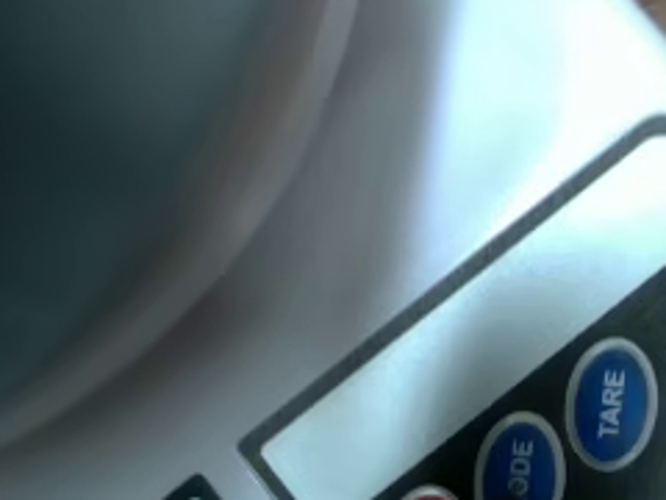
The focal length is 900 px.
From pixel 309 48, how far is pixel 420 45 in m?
0.014

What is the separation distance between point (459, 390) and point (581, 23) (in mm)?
48

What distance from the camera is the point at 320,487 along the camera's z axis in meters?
0.112

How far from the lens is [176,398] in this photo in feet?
0.381

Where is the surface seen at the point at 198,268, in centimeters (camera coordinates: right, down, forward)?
(-1.5, 0.2, 11.2)

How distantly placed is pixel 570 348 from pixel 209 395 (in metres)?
0.045

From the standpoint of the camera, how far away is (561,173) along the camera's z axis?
0.108 m

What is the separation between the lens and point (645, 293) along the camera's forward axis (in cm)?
10.5

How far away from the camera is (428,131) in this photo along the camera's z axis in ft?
0.368

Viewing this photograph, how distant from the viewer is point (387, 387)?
111 millimetres

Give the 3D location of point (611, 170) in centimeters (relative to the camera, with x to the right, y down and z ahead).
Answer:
(3.4, -1.0, 10.7)

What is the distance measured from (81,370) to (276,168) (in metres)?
0.034

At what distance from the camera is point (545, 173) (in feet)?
0.356

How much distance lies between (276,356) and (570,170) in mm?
43

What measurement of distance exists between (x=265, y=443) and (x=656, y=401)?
0.157ft

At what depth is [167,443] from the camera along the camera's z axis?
0.116 m

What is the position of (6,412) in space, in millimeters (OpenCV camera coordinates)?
(-37, 19, 114)

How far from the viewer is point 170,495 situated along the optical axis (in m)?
0.115
